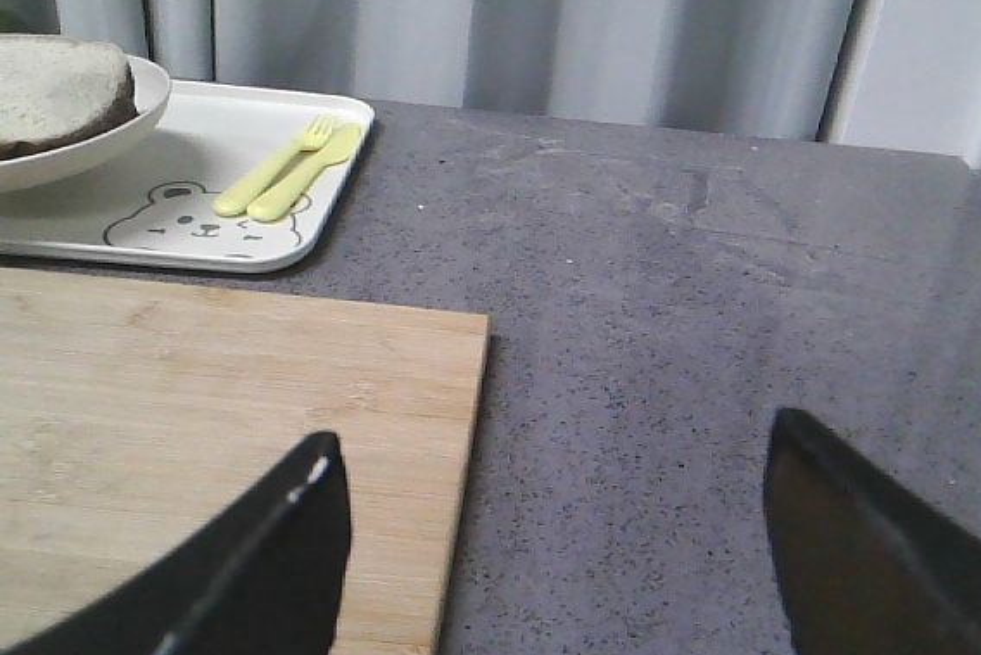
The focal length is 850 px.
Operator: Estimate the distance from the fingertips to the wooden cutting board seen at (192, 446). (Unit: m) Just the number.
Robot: 0.289
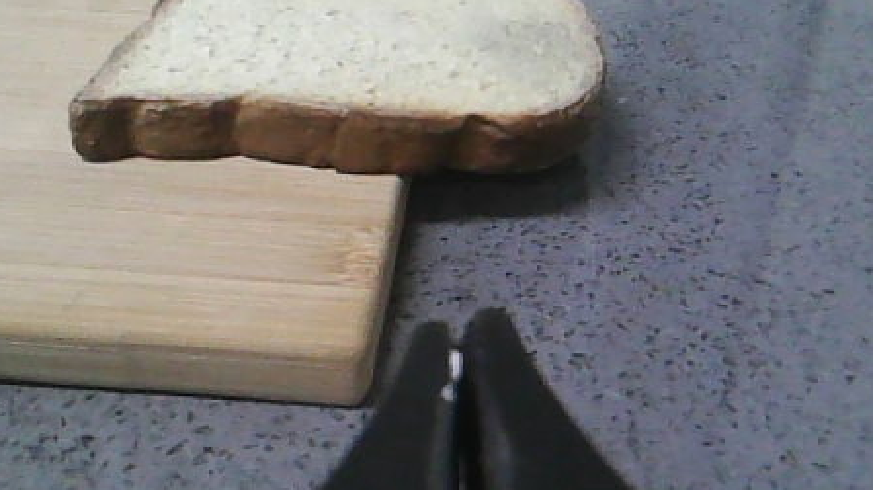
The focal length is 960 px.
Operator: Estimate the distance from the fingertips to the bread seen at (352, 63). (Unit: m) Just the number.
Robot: 0.162
